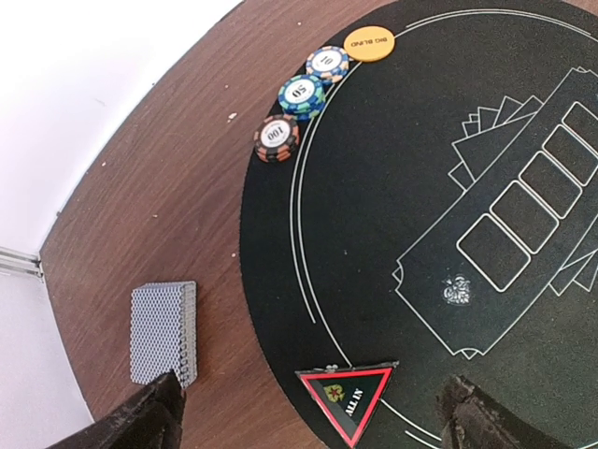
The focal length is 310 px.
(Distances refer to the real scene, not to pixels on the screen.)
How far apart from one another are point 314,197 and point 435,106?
0.123 m

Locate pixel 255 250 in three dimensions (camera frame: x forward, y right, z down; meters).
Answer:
(0.243, -0.040, 0.013)

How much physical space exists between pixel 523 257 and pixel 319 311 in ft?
0.478

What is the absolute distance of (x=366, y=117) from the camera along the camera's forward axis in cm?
24.0

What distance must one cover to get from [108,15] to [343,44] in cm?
30.4

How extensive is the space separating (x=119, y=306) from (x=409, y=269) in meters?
0.284

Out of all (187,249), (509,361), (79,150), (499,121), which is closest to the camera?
(509,361)

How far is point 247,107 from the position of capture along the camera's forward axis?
291 mm

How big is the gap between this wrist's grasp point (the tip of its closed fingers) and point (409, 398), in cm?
12.0

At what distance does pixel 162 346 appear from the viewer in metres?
0.230

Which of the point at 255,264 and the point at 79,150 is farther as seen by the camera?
the point at 79,150

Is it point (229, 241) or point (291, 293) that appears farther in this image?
point (229, 241)

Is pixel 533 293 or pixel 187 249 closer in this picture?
pixel 533 293

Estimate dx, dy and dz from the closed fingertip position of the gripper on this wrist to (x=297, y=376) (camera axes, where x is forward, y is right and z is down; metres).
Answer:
(0.112, -0.008, 0.046)

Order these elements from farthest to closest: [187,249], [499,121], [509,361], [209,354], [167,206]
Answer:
[167,206] → [187,249] → [209,354] → [499,121] → [509,361]

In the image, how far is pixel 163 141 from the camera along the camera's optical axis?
324 mm

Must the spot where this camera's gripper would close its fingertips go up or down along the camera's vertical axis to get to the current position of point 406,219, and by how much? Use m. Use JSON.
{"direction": "up", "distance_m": 0.063}

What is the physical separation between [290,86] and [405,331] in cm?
22.0

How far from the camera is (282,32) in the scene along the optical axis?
309 millimetres

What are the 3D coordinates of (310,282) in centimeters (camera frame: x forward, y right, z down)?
(22.2, 0.3, 3.5)

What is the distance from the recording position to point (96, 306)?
30.0 cm

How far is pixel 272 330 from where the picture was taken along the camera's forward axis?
222 mm

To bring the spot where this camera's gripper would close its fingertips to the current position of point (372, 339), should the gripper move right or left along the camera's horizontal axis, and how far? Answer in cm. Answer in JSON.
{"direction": "right", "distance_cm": 4.2}

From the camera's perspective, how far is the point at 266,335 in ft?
0.729

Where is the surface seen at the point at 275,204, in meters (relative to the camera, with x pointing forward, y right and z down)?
(0.248, -0.025, -0.023)

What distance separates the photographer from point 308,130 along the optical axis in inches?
10.04

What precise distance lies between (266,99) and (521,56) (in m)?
0.246
